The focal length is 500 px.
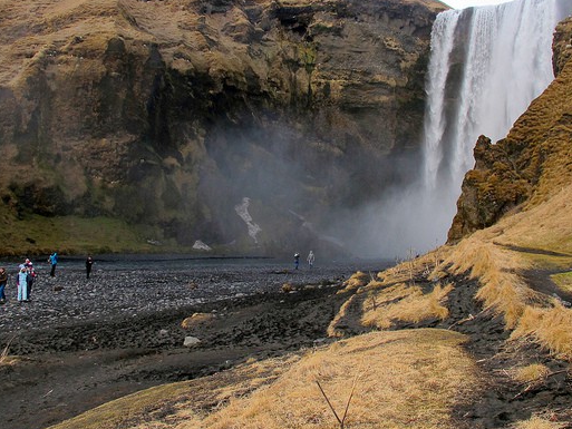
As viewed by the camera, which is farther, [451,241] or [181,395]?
[451,241]

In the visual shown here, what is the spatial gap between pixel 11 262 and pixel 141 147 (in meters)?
34.0

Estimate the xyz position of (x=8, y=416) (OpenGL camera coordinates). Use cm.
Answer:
(-597, -434, -1076)

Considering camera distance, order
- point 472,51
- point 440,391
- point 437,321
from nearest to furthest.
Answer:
point 440,391 → point 437,321 → point 472,51

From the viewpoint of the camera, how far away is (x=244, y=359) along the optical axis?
46.3 feet

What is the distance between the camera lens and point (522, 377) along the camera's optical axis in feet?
24.3

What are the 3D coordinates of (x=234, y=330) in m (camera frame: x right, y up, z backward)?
(-1.96, -4.43, -19.23)

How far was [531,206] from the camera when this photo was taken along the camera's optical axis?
26097 mm

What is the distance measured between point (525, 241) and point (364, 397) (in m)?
15.1

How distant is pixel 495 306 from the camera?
40.1 ft

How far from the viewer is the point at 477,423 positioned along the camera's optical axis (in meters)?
6.07

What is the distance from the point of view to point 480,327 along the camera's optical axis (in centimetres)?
1152

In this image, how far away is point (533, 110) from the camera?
31.7 meters

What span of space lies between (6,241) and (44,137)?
814 inches

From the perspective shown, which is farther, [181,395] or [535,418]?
[181,395]

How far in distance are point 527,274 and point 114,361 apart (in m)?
12.1

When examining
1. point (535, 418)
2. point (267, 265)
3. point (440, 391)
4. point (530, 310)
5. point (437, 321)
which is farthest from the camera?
point (267, 265)

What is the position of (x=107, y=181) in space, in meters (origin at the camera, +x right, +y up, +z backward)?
(-27.27, 5.10, -76.81)

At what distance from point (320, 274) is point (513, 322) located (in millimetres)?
36188

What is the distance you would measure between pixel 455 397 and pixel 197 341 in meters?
11.9

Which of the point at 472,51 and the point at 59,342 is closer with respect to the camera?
the point at 59,342

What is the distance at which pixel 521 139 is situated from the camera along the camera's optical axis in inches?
1216

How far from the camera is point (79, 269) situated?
146 feet
